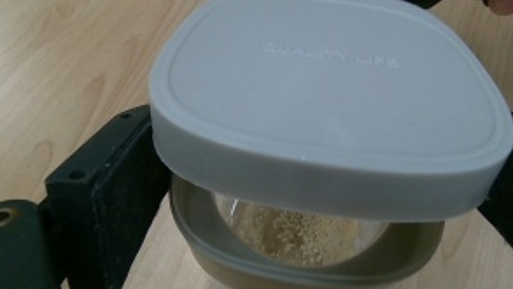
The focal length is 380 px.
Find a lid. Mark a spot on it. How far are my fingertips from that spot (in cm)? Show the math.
Where the fingertips would meet: at (310, 126), depth ~ 11.2 cm
Lid: at (330, 111), depth ~ 7.1 cm
Ahead = object depth - fingertip depth = 7.1 - 11.2 = -4.1 cm
Right of the fingertips ~ 0.0 cm
Down from the fingertips ~ -0.3 cm
Distance = sqrt(ahead**2 + right**2 + down**2) = sqrt((-4.1)**2 + 0.0**2 + (-0.3)**2) = 4.1 cm
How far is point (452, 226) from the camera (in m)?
0.200
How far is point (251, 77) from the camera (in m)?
0.076
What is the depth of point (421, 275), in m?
0.186
